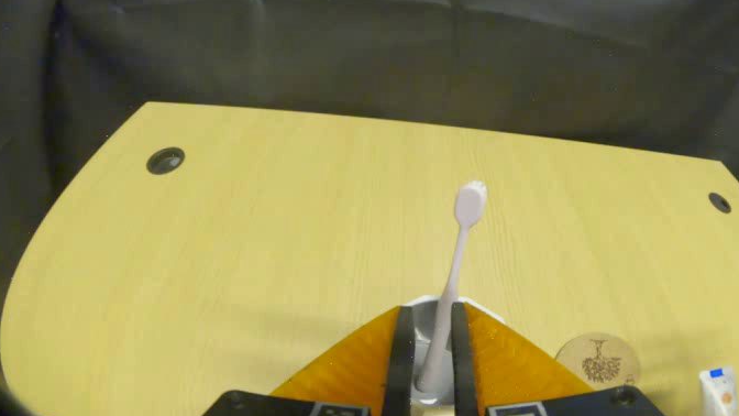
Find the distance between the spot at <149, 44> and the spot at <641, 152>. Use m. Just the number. 0.953
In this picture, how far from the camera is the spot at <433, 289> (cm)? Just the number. 29.1
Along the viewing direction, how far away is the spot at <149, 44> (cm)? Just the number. 51.9
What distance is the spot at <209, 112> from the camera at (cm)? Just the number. 49.5
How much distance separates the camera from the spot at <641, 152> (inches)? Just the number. 18.0
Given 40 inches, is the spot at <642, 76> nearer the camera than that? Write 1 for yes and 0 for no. 1
